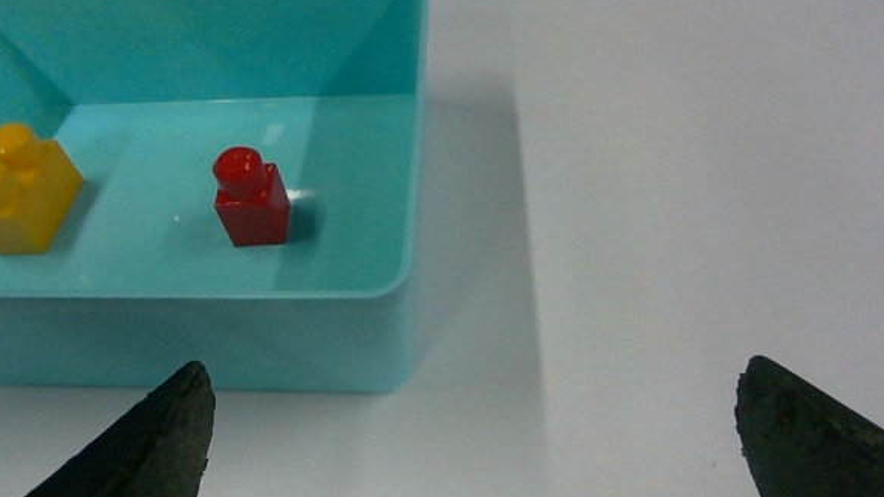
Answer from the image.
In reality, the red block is 38 mm wide.
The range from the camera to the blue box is 227 mm.
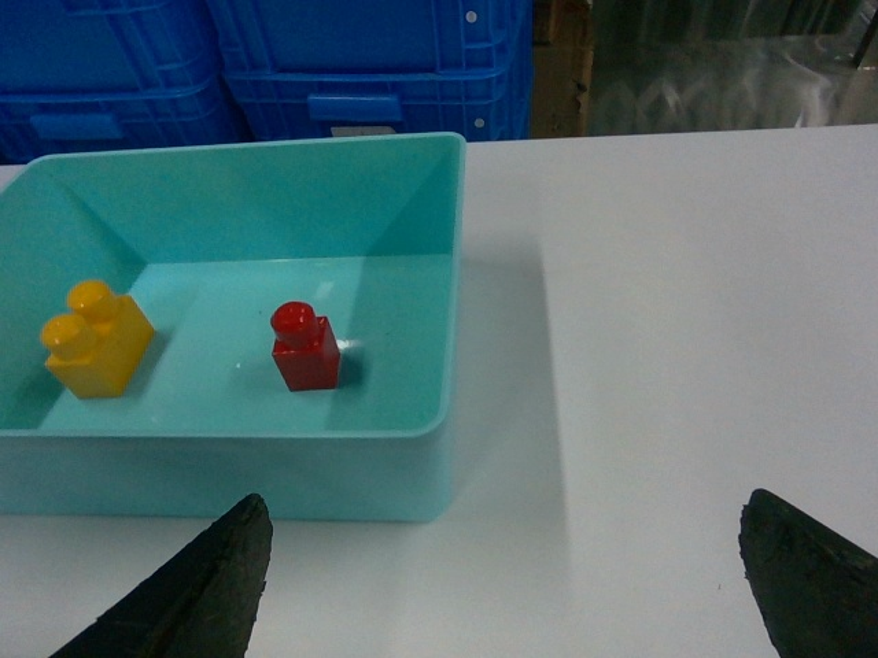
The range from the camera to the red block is 330 mm.
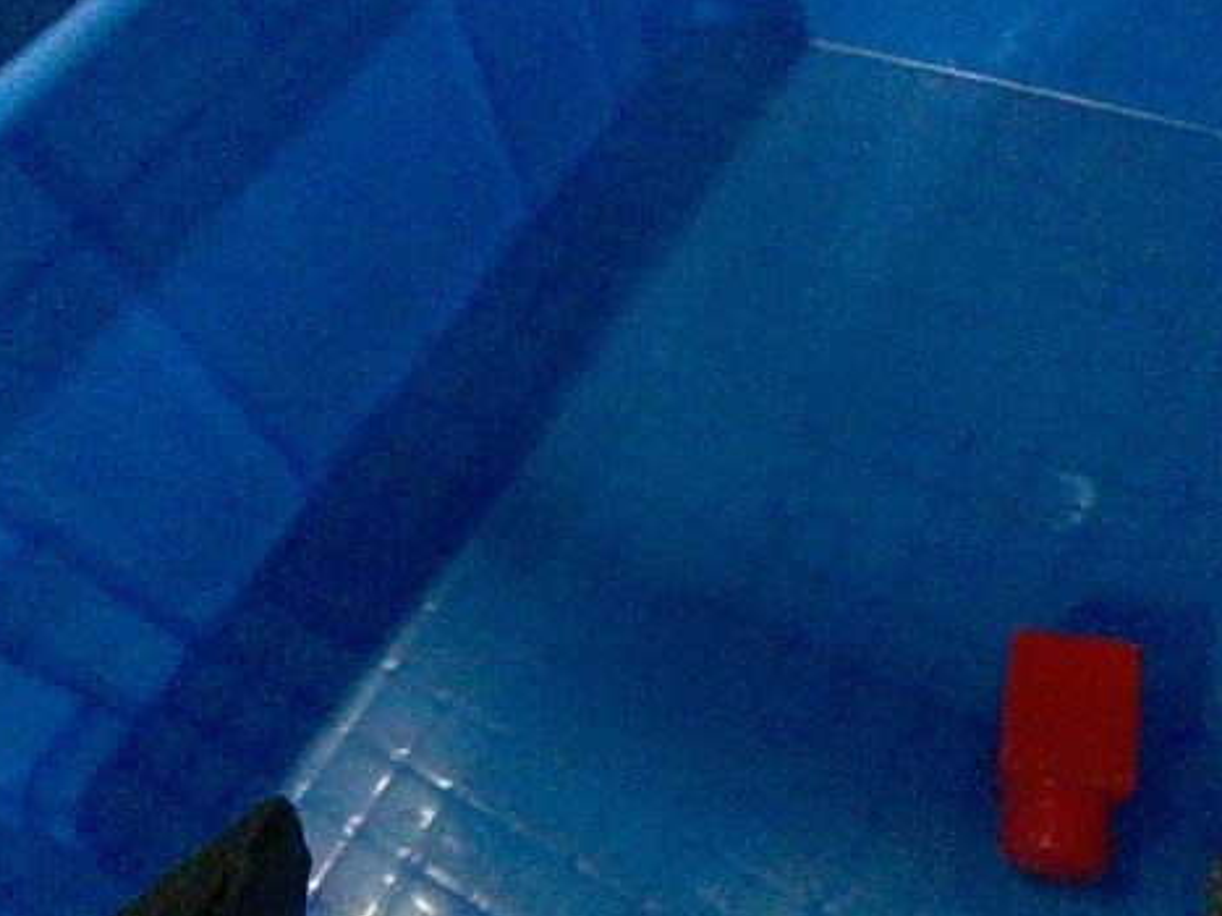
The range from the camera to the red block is 257 mm.
